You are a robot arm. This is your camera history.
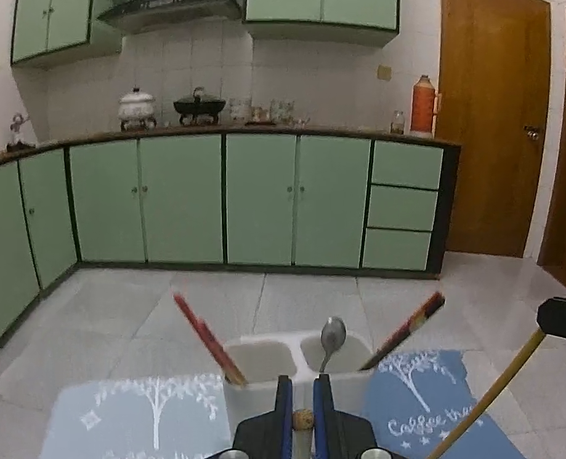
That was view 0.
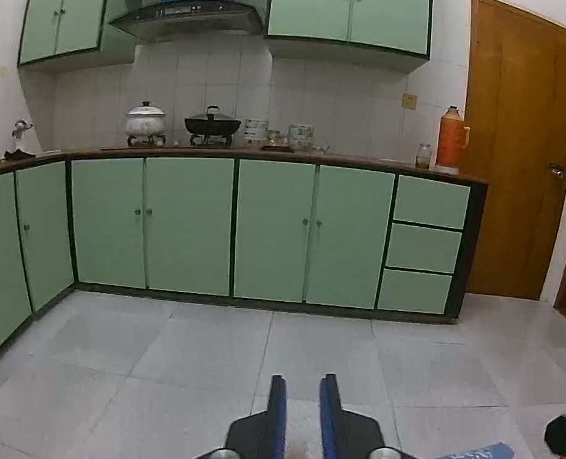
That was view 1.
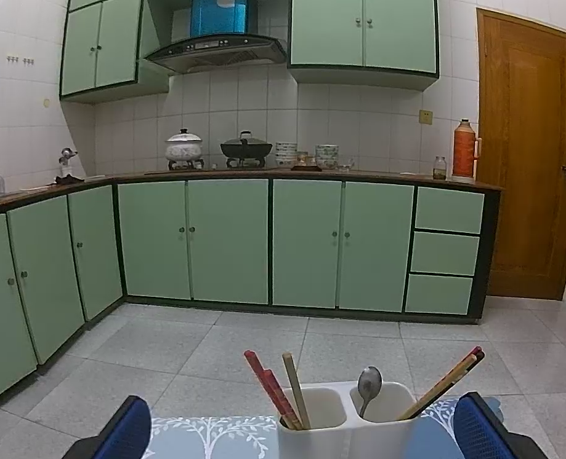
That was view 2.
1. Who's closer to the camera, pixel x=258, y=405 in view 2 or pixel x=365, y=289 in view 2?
Pixel x=258, y=405 in view 2
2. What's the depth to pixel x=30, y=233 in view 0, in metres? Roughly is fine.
1.6 m
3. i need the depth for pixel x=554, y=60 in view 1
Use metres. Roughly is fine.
1.9 m
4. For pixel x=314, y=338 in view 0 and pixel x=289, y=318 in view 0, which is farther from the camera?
Pixel x=289, y=318 in view 0
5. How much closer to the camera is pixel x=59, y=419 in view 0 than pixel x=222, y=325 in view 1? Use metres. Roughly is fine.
1.3 m
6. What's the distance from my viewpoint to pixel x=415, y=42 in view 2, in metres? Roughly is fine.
1.7 m
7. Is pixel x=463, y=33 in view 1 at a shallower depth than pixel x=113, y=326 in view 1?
No
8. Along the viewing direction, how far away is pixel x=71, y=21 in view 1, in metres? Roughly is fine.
1.7 m
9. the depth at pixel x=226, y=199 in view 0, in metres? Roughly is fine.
1.9 m
